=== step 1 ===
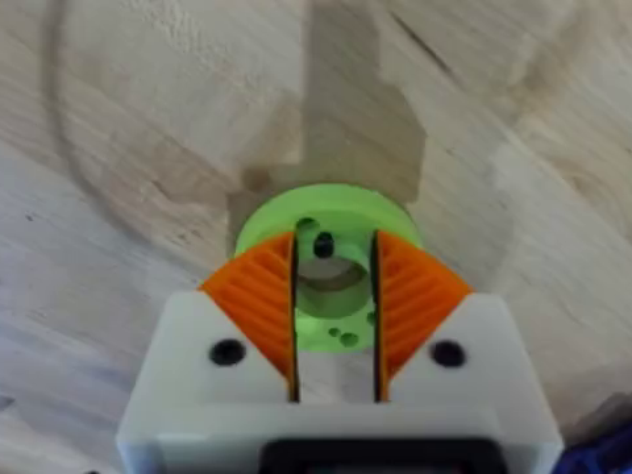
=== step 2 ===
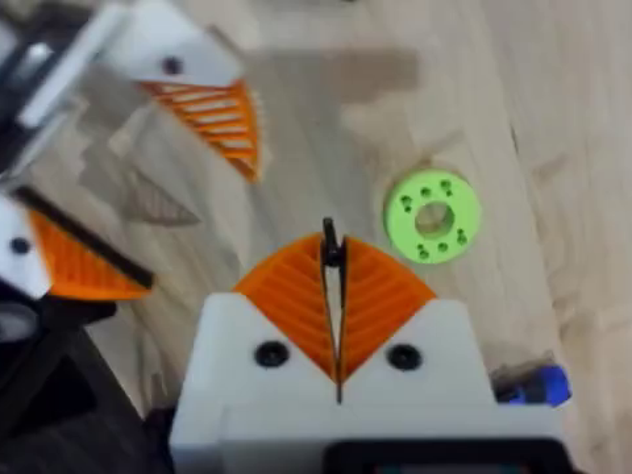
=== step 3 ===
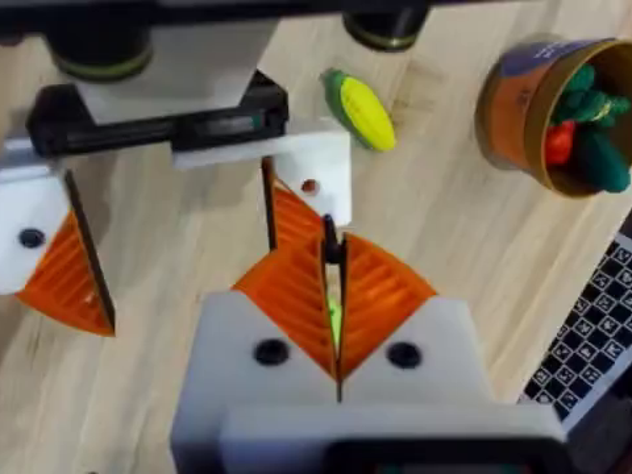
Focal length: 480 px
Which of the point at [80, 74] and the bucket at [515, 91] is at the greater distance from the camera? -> the bucket at [515, 91]
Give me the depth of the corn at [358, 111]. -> 40.3 centimetres
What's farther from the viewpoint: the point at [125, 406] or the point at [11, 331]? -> the point at [125, 406]
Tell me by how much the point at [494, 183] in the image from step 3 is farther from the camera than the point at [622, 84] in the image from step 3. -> 7.5 centimetres
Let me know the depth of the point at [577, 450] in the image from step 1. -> 31.1 centimetres
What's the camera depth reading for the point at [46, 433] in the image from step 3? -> 46.4 centimetres
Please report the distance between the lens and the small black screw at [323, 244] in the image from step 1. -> 20.2 centimetres
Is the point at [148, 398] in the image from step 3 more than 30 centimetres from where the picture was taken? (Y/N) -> Y
